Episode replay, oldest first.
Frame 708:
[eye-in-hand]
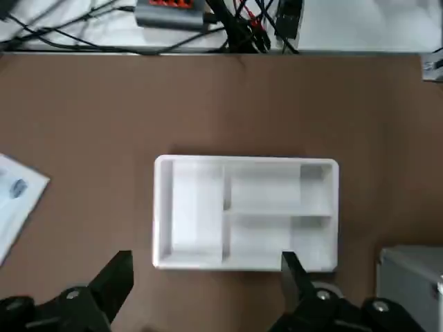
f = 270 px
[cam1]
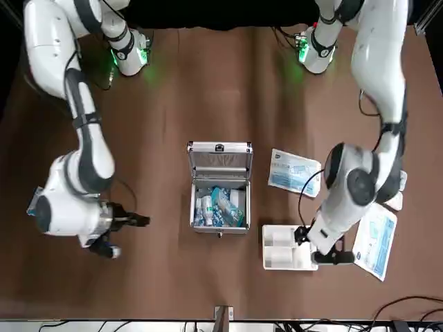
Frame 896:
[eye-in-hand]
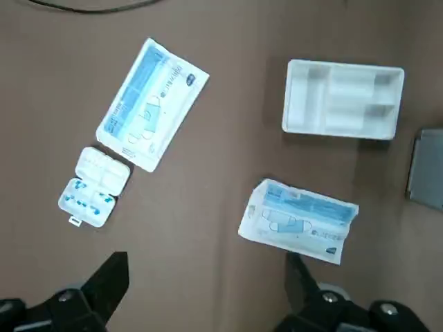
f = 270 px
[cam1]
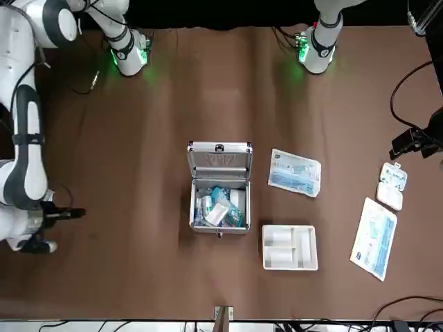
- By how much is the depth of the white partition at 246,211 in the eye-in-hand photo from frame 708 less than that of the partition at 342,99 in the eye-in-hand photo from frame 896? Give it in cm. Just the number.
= 19.9
